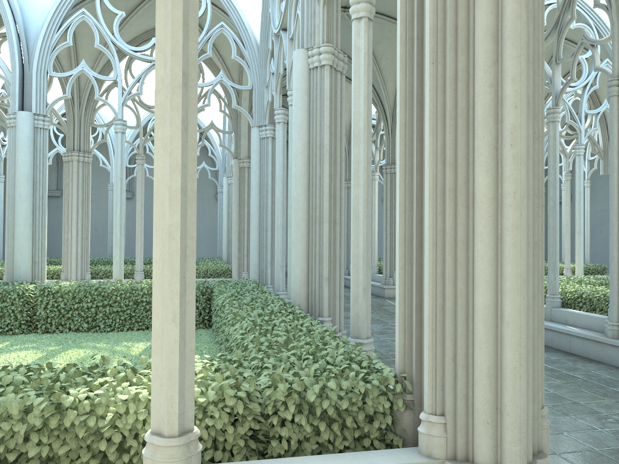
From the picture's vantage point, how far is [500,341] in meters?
2.70

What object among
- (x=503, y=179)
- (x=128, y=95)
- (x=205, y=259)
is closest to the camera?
(x=503, y=179)

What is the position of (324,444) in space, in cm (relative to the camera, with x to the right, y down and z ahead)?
(9, 125, 315)

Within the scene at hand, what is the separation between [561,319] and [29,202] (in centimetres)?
968

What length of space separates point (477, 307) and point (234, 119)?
13.8 m

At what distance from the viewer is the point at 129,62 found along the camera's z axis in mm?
15055

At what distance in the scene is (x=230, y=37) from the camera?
11015 mm

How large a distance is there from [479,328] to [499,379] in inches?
10.5

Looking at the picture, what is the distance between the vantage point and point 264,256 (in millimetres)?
10927

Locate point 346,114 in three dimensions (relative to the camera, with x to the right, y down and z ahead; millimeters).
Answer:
(1423, -4502, 20526)

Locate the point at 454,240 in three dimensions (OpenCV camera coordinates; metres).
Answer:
(0.76, 0.04, 2.81)

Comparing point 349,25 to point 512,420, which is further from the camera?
point 349,25

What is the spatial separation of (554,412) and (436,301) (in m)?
3.46

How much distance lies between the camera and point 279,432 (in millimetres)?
2986

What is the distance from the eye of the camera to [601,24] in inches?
507

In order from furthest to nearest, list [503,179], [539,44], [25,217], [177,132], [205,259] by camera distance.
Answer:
[205,259], [25,217], [539,44], [503,179], [177,132]

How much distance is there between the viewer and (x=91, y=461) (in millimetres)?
2753

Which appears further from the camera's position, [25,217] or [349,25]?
[349,25]

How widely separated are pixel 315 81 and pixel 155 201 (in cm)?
436

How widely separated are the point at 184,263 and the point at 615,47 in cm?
771

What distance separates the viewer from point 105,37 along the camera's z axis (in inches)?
412

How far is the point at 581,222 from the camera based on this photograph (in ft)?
42.0

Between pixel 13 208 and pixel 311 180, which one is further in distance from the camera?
pixel 13 208
